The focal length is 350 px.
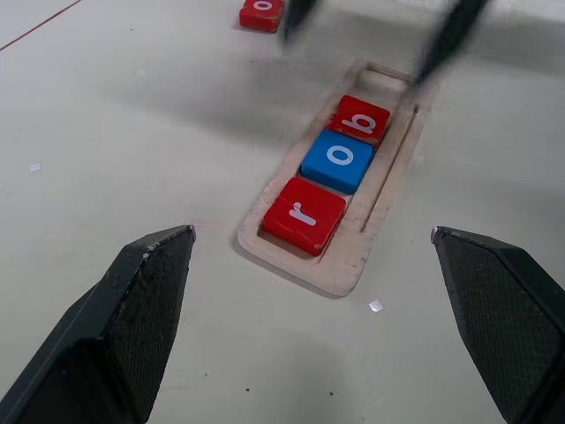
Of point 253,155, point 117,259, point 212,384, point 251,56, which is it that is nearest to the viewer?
point 117,259

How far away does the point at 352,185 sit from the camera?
0.573 ft

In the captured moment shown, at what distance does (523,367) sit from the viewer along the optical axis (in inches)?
2.54

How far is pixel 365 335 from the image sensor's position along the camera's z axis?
0.459ft

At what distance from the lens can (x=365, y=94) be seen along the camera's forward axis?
0.221 meters

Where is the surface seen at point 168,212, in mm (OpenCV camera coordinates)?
(-55, 0, 171)

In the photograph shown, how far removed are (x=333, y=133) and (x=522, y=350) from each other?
14.7cm

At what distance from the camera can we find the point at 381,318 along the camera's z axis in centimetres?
14.4

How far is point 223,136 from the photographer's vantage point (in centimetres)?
20.1

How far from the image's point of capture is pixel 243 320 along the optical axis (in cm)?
14.2

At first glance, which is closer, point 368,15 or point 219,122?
point 219,122

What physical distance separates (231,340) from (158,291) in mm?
69

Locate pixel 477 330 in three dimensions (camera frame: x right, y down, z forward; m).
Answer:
(0.046, 0.028, 0.080)

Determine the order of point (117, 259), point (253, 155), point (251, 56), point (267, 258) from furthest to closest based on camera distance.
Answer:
1. point (251, 56)
2. point (253, 155)
3. point (267, 258)
4. point (117, 259)

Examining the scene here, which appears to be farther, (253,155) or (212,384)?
(253,155)

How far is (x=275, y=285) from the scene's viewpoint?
152mm

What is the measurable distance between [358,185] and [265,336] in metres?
0.088

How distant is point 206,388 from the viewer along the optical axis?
0.406 ft

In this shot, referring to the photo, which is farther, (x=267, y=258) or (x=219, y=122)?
(x=219, y=122)

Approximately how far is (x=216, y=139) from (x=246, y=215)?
0.182 ft

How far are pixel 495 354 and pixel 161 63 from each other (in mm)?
239

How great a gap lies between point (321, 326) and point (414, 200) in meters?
0.083

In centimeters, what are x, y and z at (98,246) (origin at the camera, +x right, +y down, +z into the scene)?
(-8.3, 1.5, 15.8)
